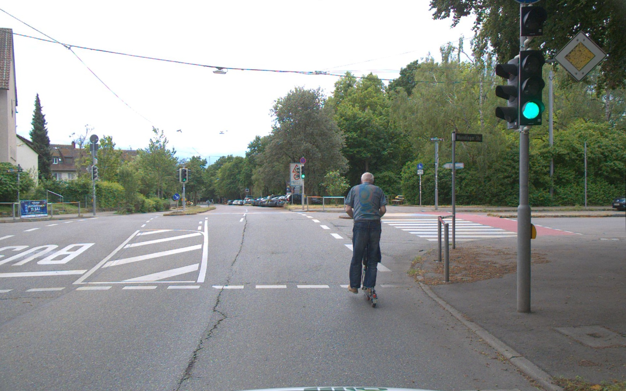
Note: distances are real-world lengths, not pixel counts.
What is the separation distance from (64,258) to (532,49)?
10.6 metres

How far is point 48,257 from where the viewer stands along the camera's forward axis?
40.8ft

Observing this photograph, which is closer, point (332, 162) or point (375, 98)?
point (332, 162)

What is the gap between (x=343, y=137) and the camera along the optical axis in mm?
50038

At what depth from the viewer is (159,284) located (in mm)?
8680

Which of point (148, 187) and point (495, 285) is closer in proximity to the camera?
point (495, 285)

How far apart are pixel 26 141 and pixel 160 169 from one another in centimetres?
2531

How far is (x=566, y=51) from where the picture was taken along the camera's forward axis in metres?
6.22

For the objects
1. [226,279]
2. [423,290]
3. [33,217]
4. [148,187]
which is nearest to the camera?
[423,290]

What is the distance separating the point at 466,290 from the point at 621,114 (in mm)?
44444

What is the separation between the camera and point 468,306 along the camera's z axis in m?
7.11

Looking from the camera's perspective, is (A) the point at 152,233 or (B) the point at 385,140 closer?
(A) the point at 152,233

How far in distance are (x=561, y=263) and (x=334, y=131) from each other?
3909cm

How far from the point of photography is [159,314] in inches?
263

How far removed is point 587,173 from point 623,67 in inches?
1154

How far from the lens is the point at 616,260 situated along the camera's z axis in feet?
35.5

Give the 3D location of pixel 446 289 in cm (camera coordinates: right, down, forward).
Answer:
(206, 149, 848)

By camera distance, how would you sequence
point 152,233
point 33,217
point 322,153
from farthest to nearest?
point 322,153
point 33,217
point 152,233

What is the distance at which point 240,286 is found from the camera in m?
8.52

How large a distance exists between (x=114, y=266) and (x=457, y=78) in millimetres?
37043

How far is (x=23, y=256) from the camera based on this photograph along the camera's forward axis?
41.6 feet

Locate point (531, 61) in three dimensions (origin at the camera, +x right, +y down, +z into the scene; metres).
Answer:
(2.56, -1.49, 6.31)

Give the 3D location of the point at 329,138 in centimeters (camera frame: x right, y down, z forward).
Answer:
(104, -459, 4684)
